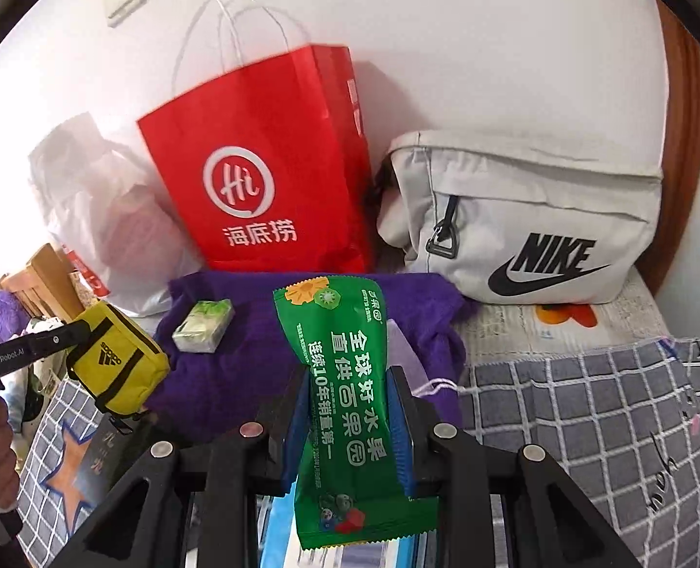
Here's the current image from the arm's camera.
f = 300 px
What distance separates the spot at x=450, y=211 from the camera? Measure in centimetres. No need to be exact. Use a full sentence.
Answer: The spot at x=450, y=211 is at a depth of 27cm.
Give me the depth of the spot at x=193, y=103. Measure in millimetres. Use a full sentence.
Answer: The range from the camera to the spot at x=193, y=103 is 227mm.
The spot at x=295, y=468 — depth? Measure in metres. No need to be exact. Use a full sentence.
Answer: Relative to the camera, the spot at x=295, y=468 sits at a depth of 0.07m.
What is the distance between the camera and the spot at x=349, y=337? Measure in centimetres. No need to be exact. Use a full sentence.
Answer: Looking through the camera, the spot at x=349, y=337 is about 12cm away.
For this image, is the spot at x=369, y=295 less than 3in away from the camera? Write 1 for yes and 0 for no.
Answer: 0
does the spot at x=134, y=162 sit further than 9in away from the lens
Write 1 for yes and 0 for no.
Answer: 1
